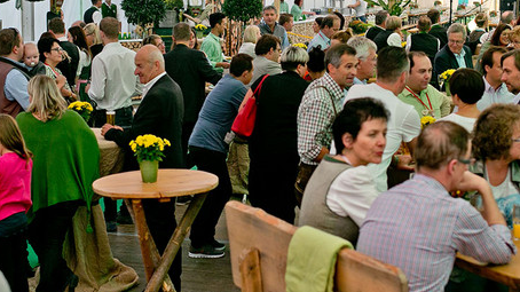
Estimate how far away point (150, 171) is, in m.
4.11
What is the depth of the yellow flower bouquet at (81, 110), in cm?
541.8
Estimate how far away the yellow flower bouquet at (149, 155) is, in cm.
411.3
